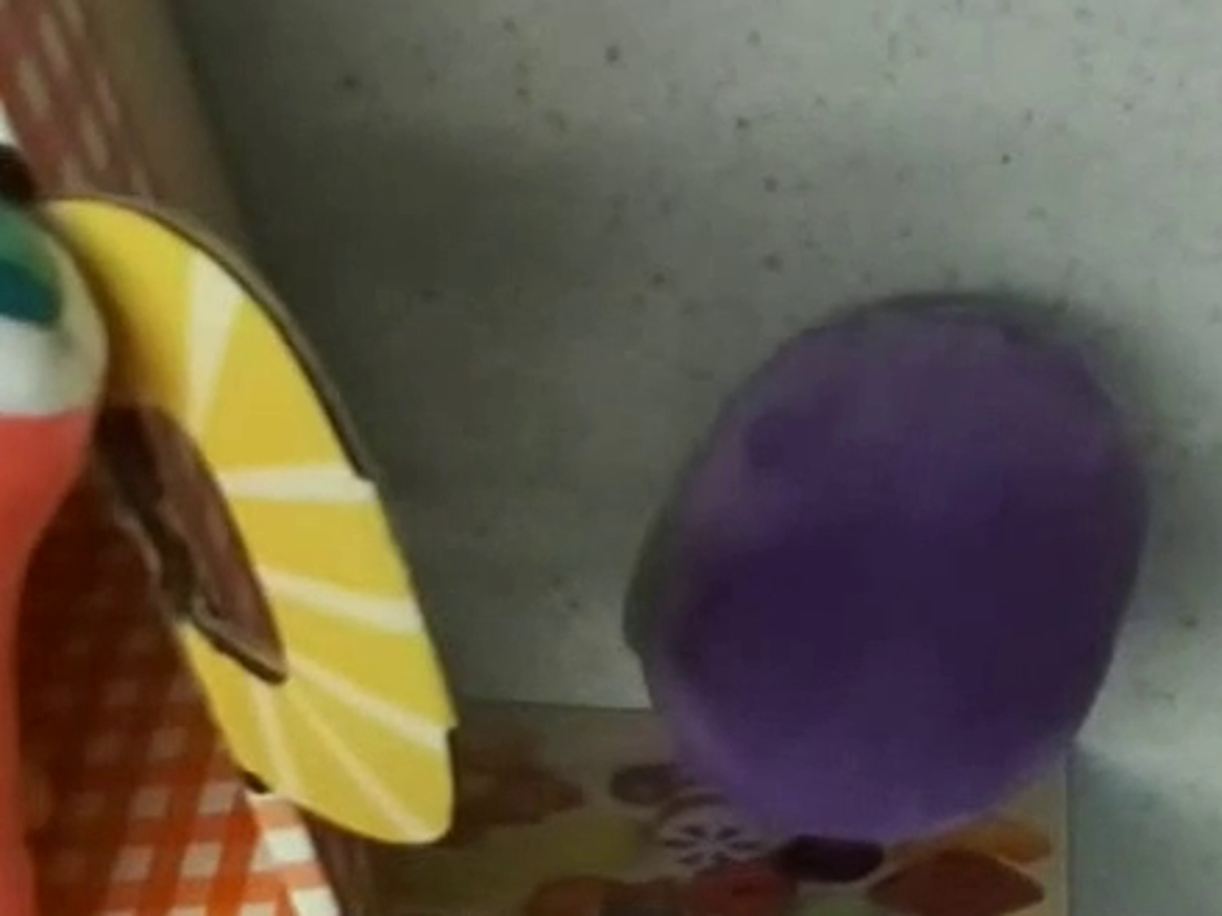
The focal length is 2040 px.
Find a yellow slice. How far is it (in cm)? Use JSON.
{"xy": [232, 471], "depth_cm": 20.0}
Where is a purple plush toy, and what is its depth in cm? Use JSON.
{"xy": [889, 561], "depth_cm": 27.3}
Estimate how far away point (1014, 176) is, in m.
0.293
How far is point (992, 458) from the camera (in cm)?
27.2
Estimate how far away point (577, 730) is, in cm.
36.2
